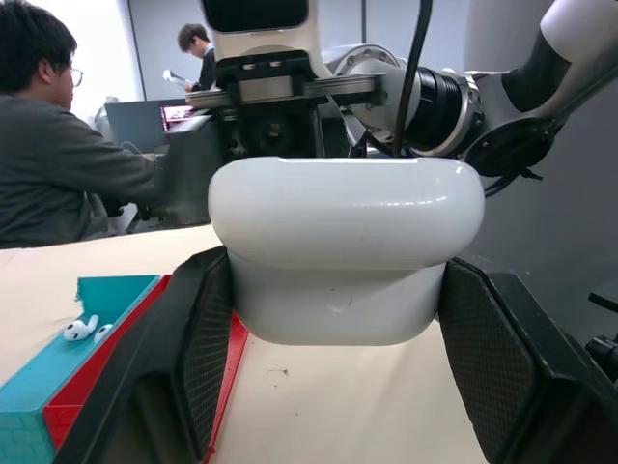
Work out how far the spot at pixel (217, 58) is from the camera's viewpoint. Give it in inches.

About 6.0 inches.

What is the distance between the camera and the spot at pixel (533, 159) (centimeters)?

About 29.5 centimeters.

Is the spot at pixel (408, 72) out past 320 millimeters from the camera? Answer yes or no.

No.

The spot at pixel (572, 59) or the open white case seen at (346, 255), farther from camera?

The spot at pixel (572, 59).

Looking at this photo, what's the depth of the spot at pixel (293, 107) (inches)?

About 6.0 inches.

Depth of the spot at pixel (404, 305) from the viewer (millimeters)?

About 87 millimeters.

